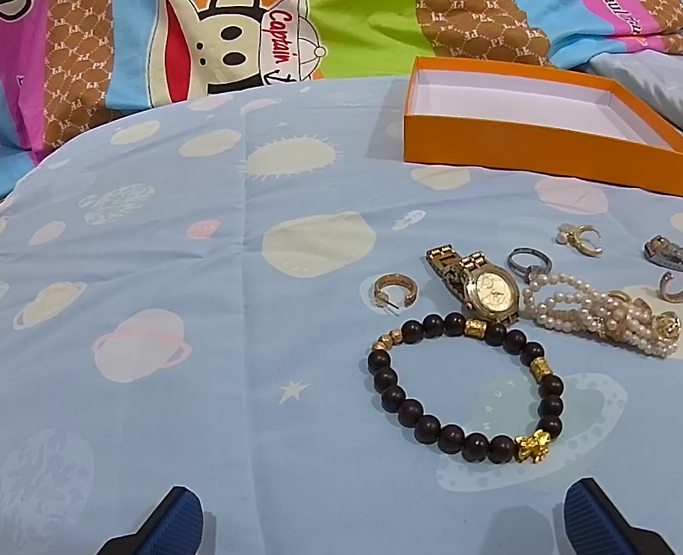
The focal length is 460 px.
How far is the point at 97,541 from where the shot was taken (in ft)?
0.37

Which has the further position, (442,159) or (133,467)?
(442,159)

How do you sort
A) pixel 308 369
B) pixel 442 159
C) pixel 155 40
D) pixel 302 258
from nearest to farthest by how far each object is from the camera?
1. pixel 308 369
2. pixel 302 258
3. pixel 442 159
4. pixel 155 40

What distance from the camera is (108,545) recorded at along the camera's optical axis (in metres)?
0.07

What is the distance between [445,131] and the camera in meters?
0.26

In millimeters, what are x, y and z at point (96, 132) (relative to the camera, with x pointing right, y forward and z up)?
(-260, 426, 163)

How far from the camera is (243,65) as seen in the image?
490 millimetres

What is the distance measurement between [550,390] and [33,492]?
18.7cm

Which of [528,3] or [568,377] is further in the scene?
[528,3]

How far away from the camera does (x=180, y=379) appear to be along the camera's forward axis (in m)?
0.16

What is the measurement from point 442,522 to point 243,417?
2.88 inches

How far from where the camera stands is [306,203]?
0.823 ft

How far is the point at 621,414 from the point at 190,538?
0.14 meters

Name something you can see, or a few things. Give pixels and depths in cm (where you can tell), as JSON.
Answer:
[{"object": "pearl bracelet", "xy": [605, 317]}, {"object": "dark bead bracelet", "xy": [466, 388]}, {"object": "gold watch", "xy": [474, 283], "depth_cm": 17.0}, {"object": "empty orange box", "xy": [545, 156], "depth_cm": 25.9}]

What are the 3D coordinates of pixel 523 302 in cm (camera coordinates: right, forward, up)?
(7.4, 17.7, -0.9)

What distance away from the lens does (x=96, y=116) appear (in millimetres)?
494

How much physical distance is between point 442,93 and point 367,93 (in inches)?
2.71

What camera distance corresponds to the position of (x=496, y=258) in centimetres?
20.2
